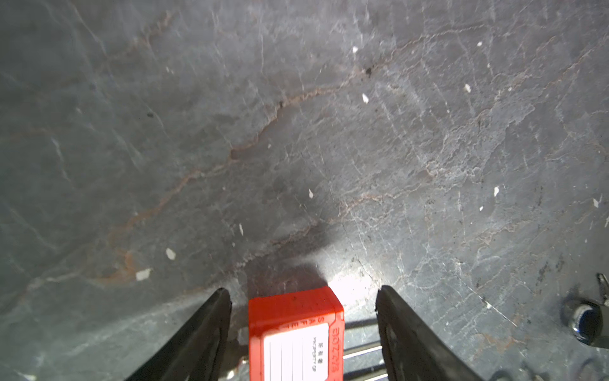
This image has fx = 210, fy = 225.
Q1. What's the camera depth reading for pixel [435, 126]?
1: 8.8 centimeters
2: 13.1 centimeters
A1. 2: 13.1 centimeters

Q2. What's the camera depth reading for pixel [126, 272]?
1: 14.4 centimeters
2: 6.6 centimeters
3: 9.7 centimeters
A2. 3: 9.7 centimeters

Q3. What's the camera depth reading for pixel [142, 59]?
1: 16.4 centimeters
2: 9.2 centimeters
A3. 2: 9.2 centimeters

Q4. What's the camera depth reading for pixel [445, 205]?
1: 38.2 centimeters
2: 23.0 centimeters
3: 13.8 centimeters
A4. 3: 13.8 centimeters

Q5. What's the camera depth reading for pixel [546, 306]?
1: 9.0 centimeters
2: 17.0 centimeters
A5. 2: 17.0 centimeters

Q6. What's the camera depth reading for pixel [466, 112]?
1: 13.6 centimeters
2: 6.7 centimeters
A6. 1: 13.6 centimeters

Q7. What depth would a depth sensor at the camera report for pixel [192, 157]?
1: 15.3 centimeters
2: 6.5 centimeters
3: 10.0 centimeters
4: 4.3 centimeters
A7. 3: 10.0 centimeters

